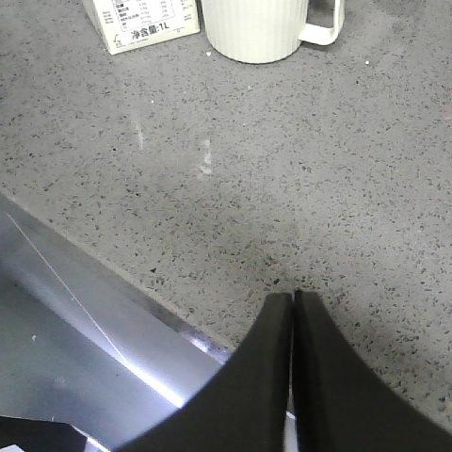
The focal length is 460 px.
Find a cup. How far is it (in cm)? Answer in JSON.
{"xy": [248, 30], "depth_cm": 31.7}
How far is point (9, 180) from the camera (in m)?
0.271
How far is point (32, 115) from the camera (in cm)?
29.9
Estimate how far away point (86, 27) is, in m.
0.349
